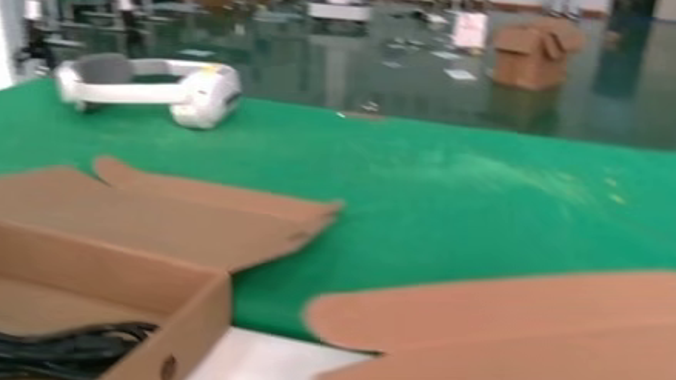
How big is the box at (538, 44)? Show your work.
Actual size: about 39.3 cm
Opposite edges: (535, 90), (541, 18)
Size in the image = sqrt((541 - 535)^2 + (90 - 18)^2) = 72 px
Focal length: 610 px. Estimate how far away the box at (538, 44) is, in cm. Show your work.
Distance = focal length * actual size / size in the image = 610 * 39.3 / 72 = 333.0 cm
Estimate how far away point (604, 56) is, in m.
4.44
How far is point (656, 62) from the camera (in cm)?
437.0
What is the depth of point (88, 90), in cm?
80.1
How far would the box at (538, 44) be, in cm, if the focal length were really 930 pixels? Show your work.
Distance = focal length * actual size / size in the image = 930 * 39.3 / 72 = 507.6 cm
